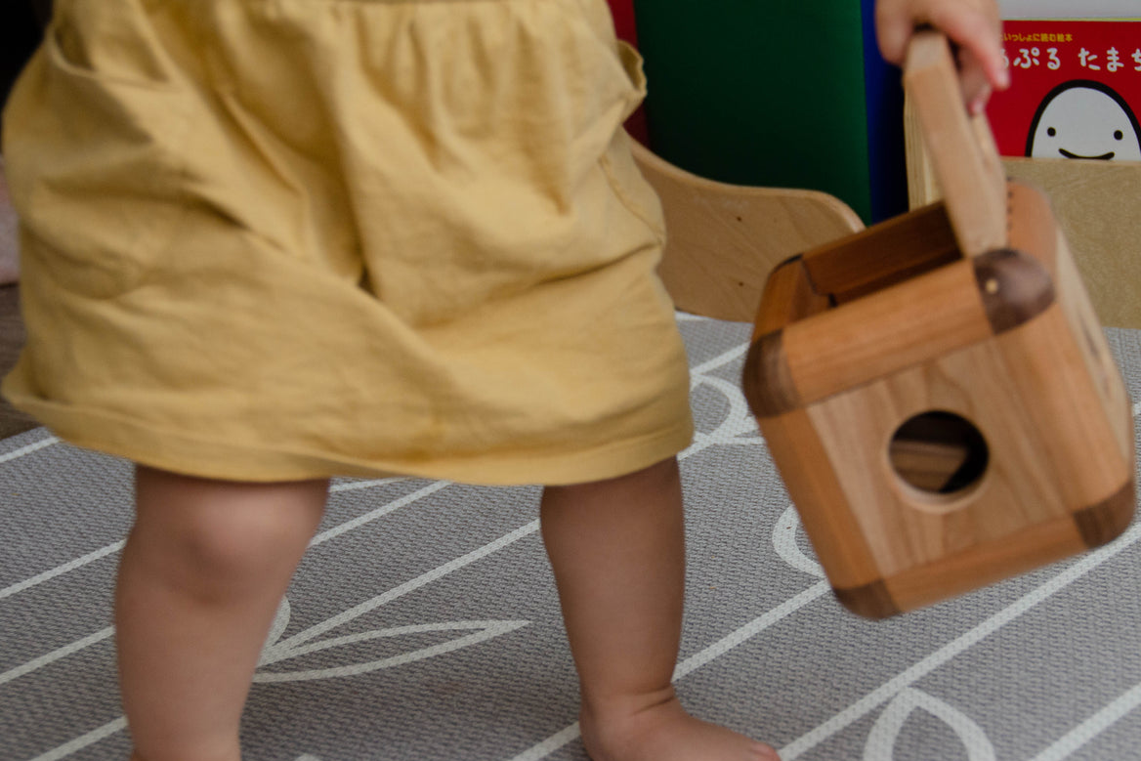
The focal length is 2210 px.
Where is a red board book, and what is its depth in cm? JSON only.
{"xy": [1110, 92], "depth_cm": 169.6}
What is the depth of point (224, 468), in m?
1.01
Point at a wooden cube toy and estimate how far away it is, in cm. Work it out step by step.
Pixel: (943, 383)
Endpoints: (935, 35), (948, 595)
Span in pixels = √((948 − 935)² + (595 − 35)²) = 560 px
Real span ≈ 25.0 cm
Depth = focal length × real span / span in pixels = 2210 × 25.0 / 560 = 98.7 cm
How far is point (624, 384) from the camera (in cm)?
109.1
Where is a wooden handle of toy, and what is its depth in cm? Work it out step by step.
Pixel: (957, 146)
Endpoints: (920, 32), (992, 247)
Span in pixels = √((992 − 920)² + (247 − 32)²) = 227 px
Real span ≈ 9.9 cm
Depth = focal length × real span / span in pixels = 2210 × 9.9 / 227 = 96.4 cm
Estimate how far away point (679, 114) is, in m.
1.89
